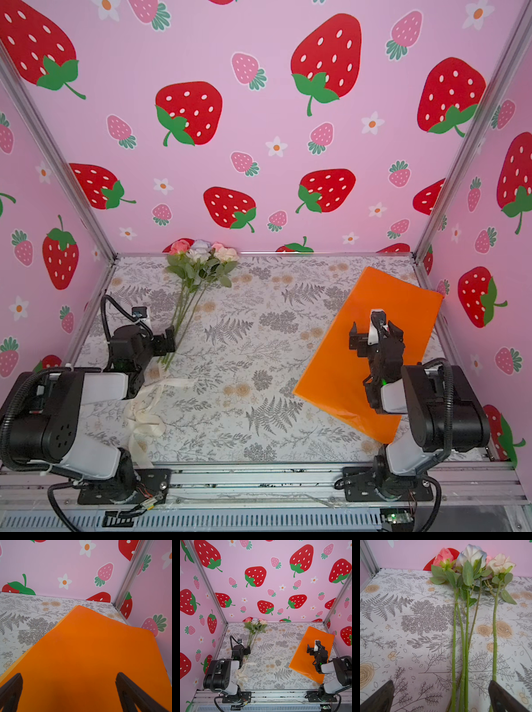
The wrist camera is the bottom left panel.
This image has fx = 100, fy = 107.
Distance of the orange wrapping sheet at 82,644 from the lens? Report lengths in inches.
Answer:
About 9.0 in from the camera.
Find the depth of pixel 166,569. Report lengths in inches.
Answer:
Roughly 13.6 in.
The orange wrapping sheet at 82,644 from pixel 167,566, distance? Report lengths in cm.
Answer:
That's roughly 35.5 cm.
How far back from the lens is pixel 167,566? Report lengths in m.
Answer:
The depth is 0.344 m.
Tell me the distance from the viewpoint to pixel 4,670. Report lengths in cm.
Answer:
It's about 16.0 cm away.
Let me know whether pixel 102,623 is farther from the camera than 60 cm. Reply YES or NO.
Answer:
NO
